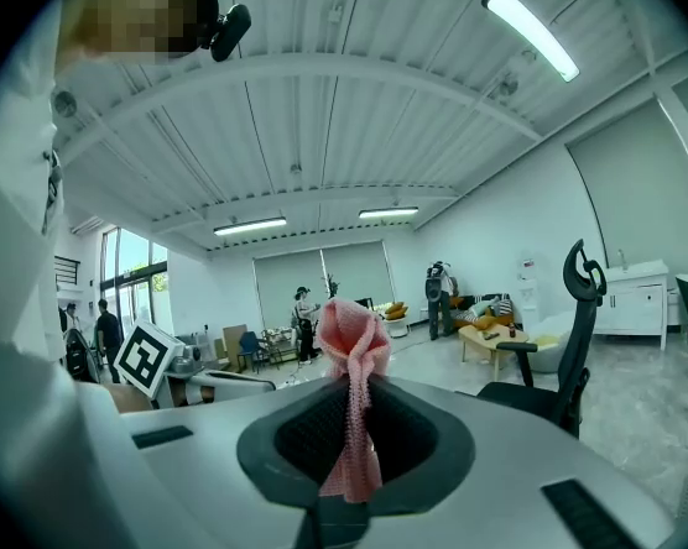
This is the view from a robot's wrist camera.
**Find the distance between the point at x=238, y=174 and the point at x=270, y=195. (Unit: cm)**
approx 66.0 cm

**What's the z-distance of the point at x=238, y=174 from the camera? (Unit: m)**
2.135 m.

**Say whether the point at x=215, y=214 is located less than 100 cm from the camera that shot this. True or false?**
False

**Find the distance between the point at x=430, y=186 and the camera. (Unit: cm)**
Estimated at 323.2 cm.

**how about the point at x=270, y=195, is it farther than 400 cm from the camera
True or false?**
False

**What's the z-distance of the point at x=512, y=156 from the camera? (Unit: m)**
1.963 m, roughly.

